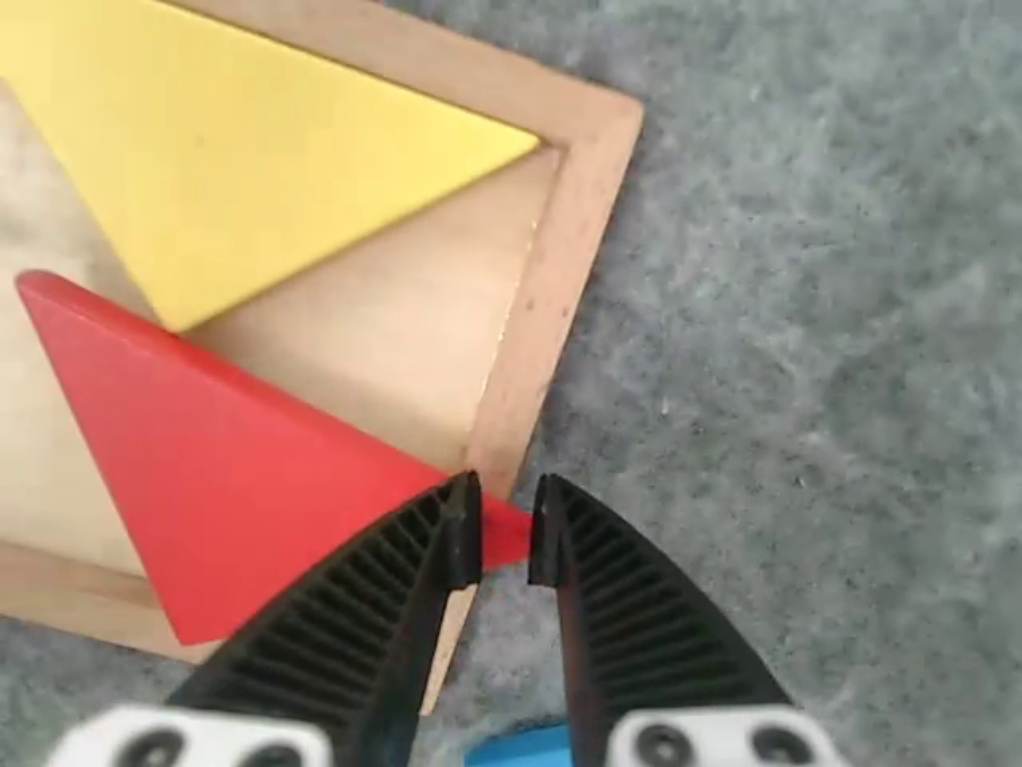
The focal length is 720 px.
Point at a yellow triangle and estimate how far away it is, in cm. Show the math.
Location: (241, 160)
Edge pixels: (177, 329), (279, 43)
Span in pixels = √((279 - 177)² + (329 - 43)²) = 304 px
Physical span ≈ 4.9 cm
Distance = focal length × physical span / span in pixels = 720 × 4.9 / 304 = 11.6 cm
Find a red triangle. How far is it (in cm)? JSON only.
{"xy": [209, 464], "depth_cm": 11.8}
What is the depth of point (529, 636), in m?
0.147
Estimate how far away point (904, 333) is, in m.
0.132
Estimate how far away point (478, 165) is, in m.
0.116
